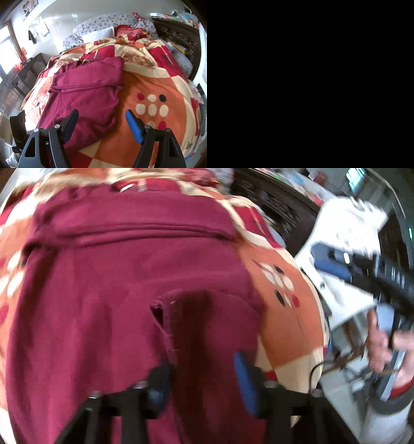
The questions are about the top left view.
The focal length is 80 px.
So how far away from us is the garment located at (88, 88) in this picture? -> 28.6cm
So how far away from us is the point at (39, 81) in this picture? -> 54.1cm
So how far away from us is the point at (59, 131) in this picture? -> 6.4cm
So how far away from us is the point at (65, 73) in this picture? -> 38.3cm
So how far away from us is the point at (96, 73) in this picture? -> 29.7cm
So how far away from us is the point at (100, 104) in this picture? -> 24.1cm
